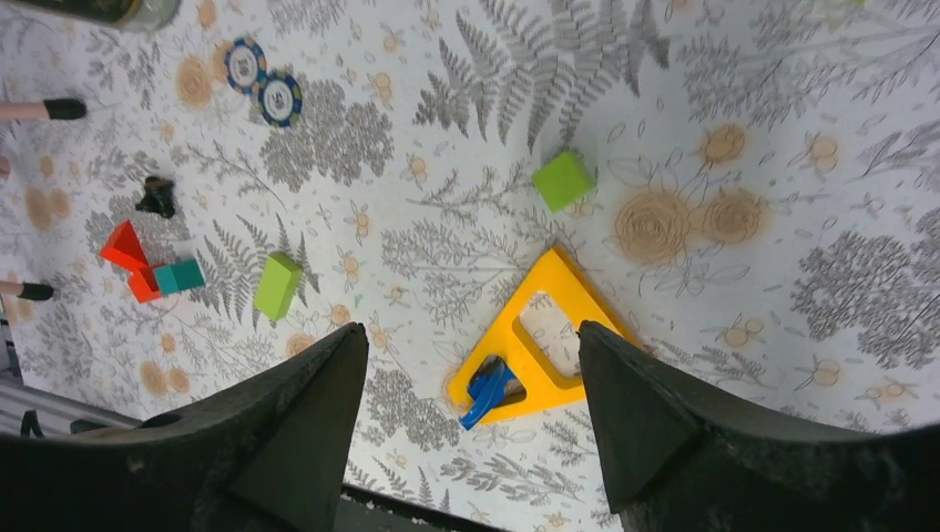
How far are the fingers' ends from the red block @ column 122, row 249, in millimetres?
435 millimetres.
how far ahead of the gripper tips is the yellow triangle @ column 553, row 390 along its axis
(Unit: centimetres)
5.5 centimetres.
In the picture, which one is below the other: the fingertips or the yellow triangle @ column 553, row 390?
The yellow triangle @ column 553, row 390.
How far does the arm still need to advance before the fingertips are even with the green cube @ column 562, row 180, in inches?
4.9 inches.
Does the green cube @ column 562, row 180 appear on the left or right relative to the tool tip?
Right.
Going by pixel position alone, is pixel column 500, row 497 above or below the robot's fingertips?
Below.
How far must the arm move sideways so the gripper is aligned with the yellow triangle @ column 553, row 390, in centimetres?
Right by 5.1 centimetres.
